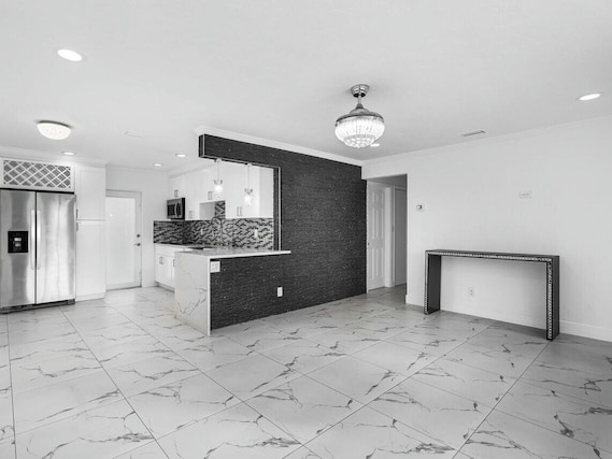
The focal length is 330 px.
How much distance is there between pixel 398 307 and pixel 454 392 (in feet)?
8.62

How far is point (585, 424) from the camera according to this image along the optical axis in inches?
88.8

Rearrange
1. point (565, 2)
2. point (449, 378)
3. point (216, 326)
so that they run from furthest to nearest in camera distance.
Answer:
point (216, 326)
point (449, 378)
point (565, 2)

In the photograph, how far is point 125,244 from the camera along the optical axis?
265 inches

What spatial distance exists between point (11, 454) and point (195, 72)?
2749 millimetres

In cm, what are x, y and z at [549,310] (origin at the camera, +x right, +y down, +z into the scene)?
(275, 92, 385)

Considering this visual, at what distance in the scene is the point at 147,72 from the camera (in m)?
2.52

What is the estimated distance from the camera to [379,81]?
9.04 feet

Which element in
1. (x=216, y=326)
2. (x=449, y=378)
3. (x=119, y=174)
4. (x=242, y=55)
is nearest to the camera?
(x=242, y=55)

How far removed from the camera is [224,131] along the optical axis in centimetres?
406

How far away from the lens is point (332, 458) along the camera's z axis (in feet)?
6.07

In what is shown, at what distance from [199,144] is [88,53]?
5.88 ft

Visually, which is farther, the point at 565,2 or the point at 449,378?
the point at 449,378

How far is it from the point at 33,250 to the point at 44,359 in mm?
2685

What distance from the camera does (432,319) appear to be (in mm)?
4640

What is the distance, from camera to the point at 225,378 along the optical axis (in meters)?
2.76

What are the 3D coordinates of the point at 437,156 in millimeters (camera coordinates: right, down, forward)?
(2018, -1130, 5172)

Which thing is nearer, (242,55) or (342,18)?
(342,18)

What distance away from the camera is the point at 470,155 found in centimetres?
483

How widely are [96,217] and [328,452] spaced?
5646mm

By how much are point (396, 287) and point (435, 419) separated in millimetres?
4795

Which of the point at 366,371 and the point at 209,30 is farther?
the point at 366,371

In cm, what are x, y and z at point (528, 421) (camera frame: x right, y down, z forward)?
(148, 128, 226)
